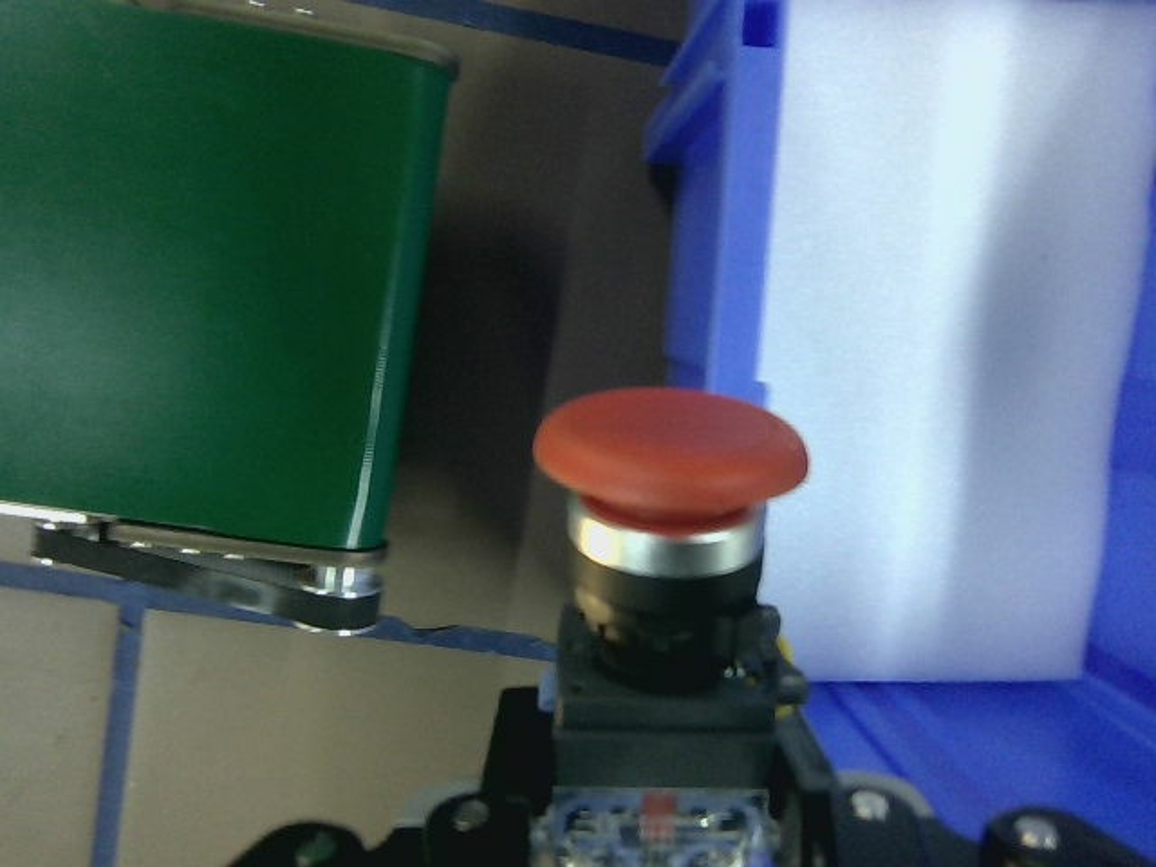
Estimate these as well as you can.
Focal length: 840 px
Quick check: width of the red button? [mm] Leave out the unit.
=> 41
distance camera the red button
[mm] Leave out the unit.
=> 121
